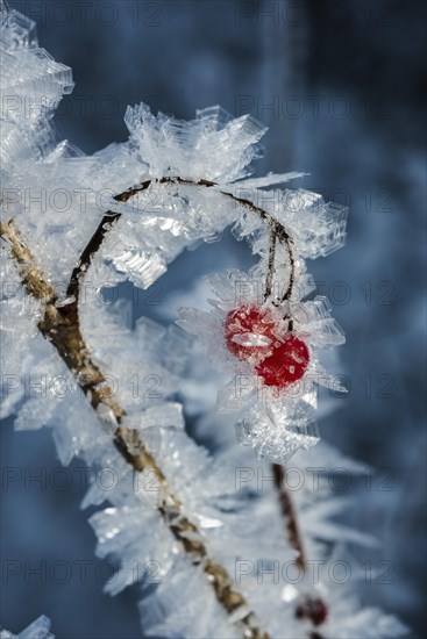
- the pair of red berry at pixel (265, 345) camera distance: 0.187 m
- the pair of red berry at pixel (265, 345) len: 0.015 m
